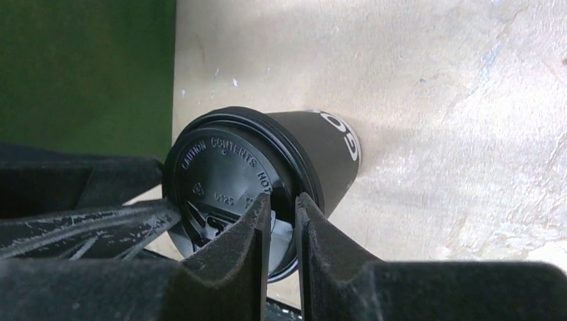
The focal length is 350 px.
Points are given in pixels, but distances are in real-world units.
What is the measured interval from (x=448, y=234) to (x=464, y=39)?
0.407 feet

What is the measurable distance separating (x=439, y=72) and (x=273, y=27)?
0.400 ft

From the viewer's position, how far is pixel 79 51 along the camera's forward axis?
25.6 cm

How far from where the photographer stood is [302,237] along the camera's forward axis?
0.391 ft

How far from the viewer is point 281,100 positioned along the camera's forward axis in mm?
275

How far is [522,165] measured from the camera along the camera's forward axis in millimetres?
193

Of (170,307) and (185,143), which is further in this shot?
(185,143)

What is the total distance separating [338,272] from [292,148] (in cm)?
8.8

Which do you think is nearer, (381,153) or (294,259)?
(294,259)

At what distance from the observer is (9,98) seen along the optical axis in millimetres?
228

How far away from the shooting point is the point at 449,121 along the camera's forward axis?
8.18 inches

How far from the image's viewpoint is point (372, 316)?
37 millimetres

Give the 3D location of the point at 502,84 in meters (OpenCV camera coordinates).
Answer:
(0.118, -0.041, 0.185)

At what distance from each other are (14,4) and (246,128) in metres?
0.176

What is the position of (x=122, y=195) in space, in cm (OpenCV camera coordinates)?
(-8.3, 1.8, 18.2)

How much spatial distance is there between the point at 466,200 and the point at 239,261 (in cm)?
18.8

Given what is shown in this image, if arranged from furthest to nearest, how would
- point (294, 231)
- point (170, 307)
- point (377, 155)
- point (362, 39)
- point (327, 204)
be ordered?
1. point (377, 155)
2. point (362, 39)
3. point (327, 204)
4. point (294, 231)
5. point (170, 307)

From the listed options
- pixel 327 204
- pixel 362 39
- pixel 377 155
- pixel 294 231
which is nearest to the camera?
pixel 294 231

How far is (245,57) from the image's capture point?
28.2 cm

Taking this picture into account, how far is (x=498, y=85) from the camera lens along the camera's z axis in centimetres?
18.7

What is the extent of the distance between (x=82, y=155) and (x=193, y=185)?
54mm

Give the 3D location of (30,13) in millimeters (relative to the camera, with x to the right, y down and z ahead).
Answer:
(-160, -93, 221)

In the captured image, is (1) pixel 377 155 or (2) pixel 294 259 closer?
(2) pixel 294 259
